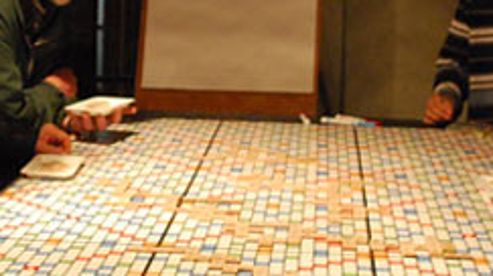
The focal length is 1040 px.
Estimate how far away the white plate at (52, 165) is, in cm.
236.2
